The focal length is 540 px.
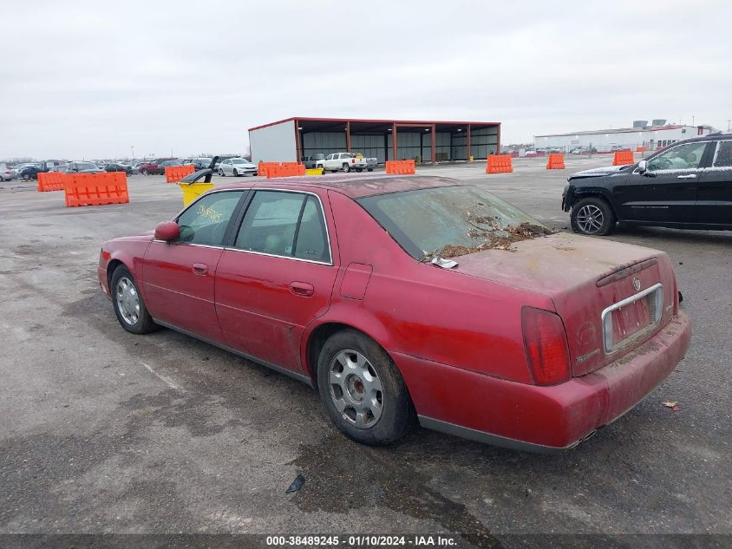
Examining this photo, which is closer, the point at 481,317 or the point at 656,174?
the point at 481,317

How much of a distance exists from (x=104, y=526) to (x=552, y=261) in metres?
2.60

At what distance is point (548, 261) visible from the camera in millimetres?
2950

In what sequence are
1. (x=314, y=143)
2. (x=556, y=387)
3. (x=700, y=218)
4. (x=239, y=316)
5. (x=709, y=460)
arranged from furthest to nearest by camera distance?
(x=314, y=143) > (x=700, y=218) > (x=239, y=316) > (x=709, y=460) > (x=556, y=387)

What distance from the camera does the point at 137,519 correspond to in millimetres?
2587

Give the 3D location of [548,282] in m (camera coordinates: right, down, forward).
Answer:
(0.88, 0.04, 2.61)

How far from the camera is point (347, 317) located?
9.91ft

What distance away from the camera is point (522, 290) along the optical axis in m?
2.54

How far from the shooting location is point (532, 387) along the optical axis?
242 cm

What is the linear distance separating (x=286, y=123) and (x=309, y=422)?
1916 inches

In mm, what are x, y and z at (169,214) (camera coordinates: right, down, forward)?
(-5541, -1689, 15316)

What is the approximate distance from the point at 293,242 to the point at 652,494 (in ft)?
7.98

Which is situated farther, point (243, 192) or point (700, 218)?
point (700, 218)

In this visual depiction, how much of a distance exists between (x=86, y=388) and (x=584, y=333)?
353 cm

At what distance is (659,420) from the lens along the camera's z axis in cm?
334

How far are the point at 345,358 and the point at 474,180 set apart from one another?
79.7 feet

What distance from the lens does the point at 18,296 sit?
272 inches

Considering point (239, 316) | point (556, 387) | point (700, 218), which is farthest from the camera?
point (700, 218)

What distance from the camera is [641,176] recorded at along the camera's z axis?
29.3 ft

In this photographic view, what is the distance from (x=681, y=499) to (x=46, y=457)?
11.1ft

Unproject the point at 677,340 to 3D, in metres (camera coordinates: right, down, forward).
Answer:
(1.80, 0.38, 3.14)

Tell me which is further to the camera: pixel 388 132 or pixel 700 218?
pixel 388 132

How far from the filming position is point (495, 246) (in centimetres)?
328
